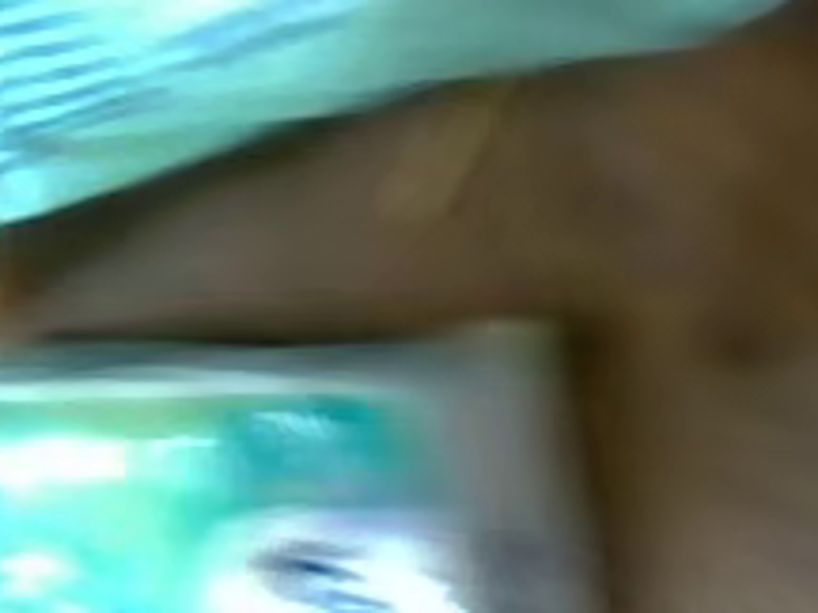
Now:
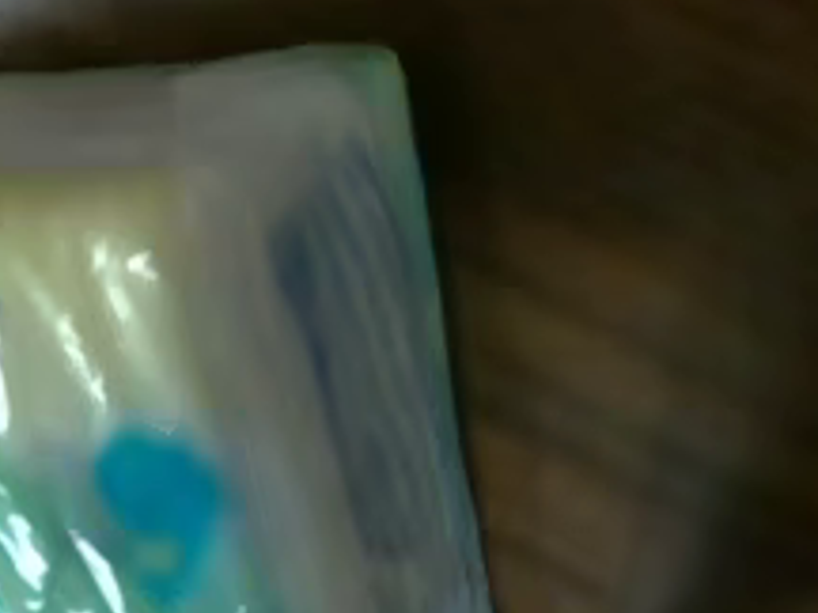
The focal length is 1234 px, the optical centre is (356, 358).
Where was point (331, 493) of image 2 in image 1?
moved
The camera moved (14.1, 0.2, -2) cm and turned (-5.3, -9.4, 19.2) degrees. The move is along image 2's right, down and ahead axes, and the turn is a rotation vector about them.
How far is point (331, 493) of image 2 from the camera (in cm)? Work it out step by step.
In image 1: it moved, so can't triangulate
Estimated depth ≈ 7.2 cm
